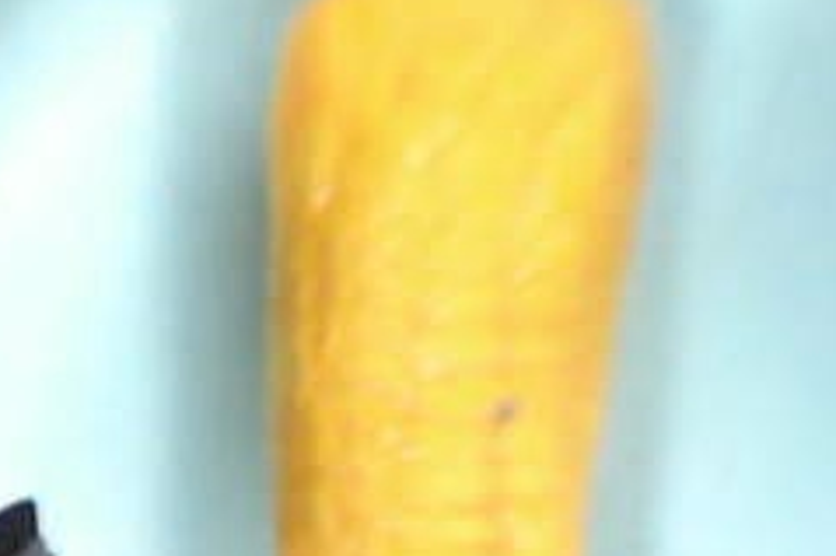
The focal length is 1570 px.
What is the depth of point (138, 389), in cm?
18.2
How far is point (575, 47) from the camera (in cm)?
14.8
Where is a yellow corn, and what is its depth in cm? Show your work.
Location: (463, 82)
Opposite edges: (282, 482), (582, 507)
Span in pixels = √((582 − 282)² + (507 − 482)²) = 301 px
Actual span ≈ 2.9 cm
Depth = focal length × actual span / span in pixels = 1570 × 2.9 / 301 = 15.1 cm
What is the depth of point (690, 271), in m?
0.185
